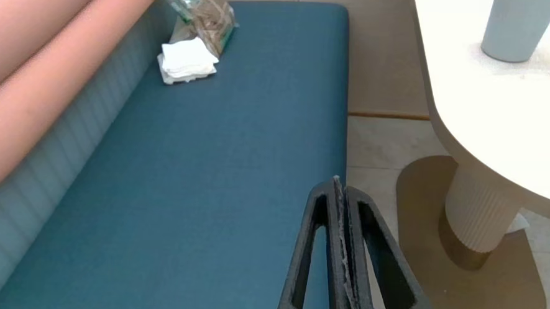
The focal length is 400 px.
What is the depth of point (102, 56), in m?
0.725
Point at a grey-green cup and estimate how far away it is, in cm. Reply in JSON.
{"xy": [527, 1], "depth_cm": 42.0}
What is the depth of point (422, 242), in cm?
118.8
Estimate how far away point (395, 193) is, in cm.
134.1
